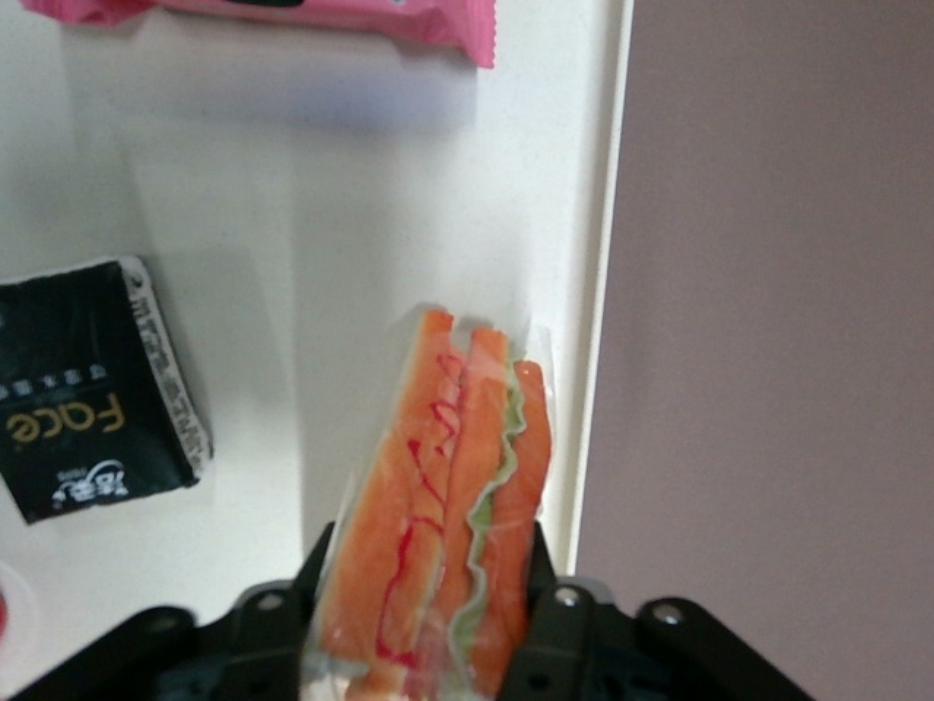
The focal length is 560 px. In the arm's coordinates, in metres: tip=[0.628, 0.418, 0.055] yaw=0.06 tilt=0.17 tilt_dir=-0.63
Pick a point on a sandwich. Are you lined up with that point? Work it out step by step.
Sandwich: pixel (445, 498)
Where the gripper would land: (438, 544)
Error right in the image: about 0.001 m
Error up in the image: about 0.022 m
Image right, in the arm's axes = (cos(yaw), sin(yaw)) = (cos(0.06), sin(0.06)) = (0.998, 0.060)
Image up, in the arm's axes = (-sin(yaw), cos(yaw)) = (-0.060, 0.998)
Move = error right * image right + error up * image up = 0.001 * (0.998, 0.060) + 0.022 * (-0.060, 0.998) = (0.000, 0.022) m
Target = tip + move = (0.628, 0.418) + (0.000, 0.022) = (0.628, 0.440) m
Length of the move = sqrt(0.000^2 + 0.022^2) = 0.022 m
Lined up (within 0.02 m)? 0.022 >= 0.02, so no
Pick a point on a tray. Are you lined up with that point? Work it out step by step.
Tray: pixel (292, 219)
Where the gripper would land: (438, 544)
Error right in the image: about -0.041 m
Error up in the image: about 0.088 m
Image right, in the arm's axes = (cos(yaw), sin(yaw)) = (cos(0.06), sin(0.06)) = (0.998, 0.060)
Image up, in the arm's axes = (-sin(yaw), cos(yaw)) = (-0.060, 0.998)
Move = error right * image right + error up * image up = -0.041 * (0.998, 0.060) + 0.088 * (-0.060, 0.998) = (-0.046, 0.085) m
Target = tip + move = (0.628, 0.418) + (-0.046, 0.085) = (0.582, 0.503) m
Length of the move = sqrt((-0.046)^2 + 0.085^2) = 0.097 m
Lined up (within 0.02 m)? 0.097 >= 0.02, so no
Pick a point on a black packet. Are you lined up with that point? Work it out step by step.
Black packet: pixel (88, 389)
Where the gripper would land: (438, 544)
Error right in the image: about -0.098 m
Error up in the image: about 0.042 m
Image right, in the arm's axes = (cos(yaw), sin(yaw)) = (cos(0.06), sin(0.06)) = (0.998, 0.060)
Image up, in the arm's axes = (-sin(yaw), cos(yaw)) = (-0.060, 0.998)
Move = error right * image right + error up * image up = -0.098 * (0.998, 0.060) + 0.042 * (-0.060, 0.998) = (-0.100, 0.036) m
Target = tip + move = (0.628, 0.418) + (-0.100, 0.036) = (0.528, 0.454) m
Length of the move = sqrt((-0.100)^2 + 0.036^2) = 0.106 m
Lined up (within 0.02 m)? 0.106 >= 0.02, so no
